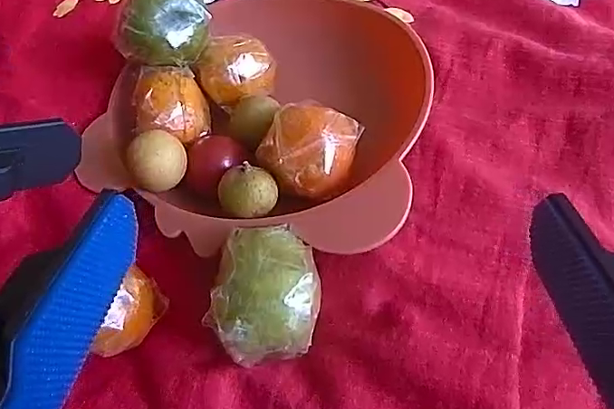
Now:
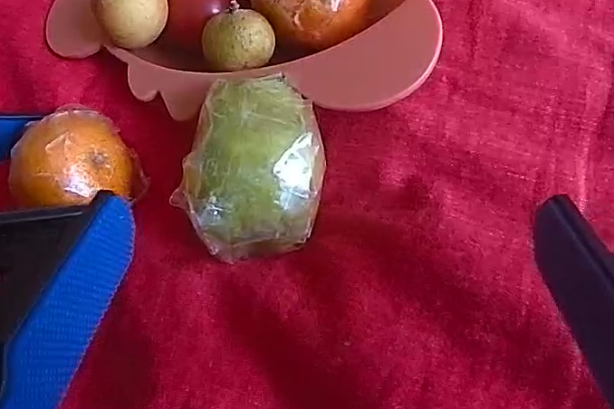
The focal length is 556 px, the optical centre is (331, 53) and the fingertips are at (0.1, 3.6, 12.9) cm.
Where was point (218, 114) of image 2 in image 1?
[240, 259]
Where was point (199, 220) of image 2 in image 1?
[226, 337]
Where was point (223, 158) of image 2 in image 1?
[245, 293]
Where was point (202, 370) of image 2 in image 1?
out of view
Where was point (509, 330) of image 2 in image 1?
out of view
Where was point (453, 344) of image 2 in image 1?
out of view
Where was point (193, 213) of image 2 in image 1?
[221, 331]
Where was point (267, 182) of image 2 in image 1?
[279, 310]
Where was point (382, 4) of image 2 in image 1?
[365, 167]
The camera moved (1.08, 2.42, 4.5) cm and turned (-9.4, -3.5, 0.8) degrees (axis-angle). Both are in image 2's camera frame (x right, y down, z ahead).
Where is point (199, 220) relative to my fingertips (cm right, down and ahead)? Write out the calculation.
In image 1: (226, 337)
Lens distortion: too large to triangulate
Estimated depth ≈ 13.5 cm
Right of the camera ≈ -3.4 cm
Down from the camera ≈ 4.3 cm
From the fingertips = (right, down, depth) − fingertips = (-3.4, 4.3, 13.5) − (0.1, 3.6, 12.9) = (-3.5, 0.7, 0.6) cm
Between the fingers? maybe
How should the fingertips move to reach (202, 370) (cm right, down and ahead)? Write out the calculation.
In image 1: out of view, so can't triangulate
Estimated depth ≈ 12.6 cm
Right of the camera ≈ -3.4 cm
Down from the camera ≈ 8.3 cm
From the fingertips = (right, down, depth) − fingertips = (-3.4, 8.3, 12.6) − (0.1, 3.6, 12.9) = (-3.5, 4.7, -0.3) cm
Between the fingers? no
